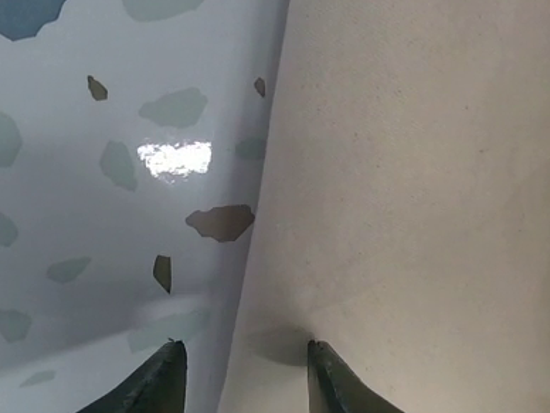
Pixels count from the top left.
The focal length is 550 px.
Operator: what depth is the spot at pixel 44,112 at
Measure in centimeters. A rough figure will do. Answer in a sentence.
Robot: From the lens, the spot at pixel 44,112 is about 13 cm away.
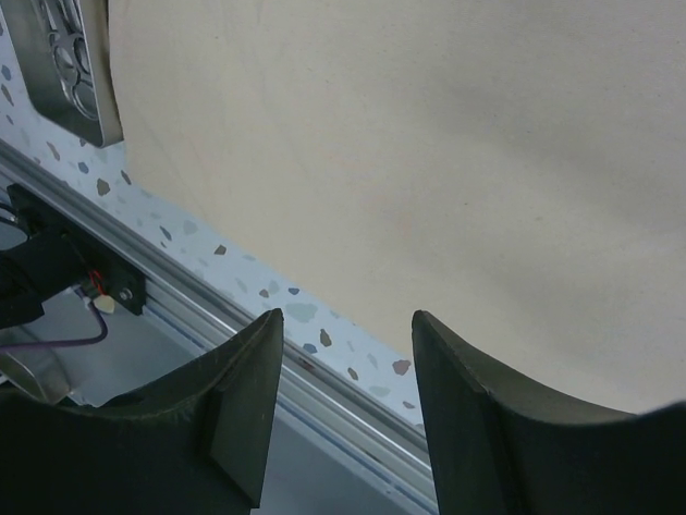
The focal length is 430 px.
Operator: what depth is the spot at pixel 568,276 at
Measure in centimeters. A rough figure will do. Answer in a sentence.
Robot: From the lens, the spot at pixel 568,276 is about 21 cm away.
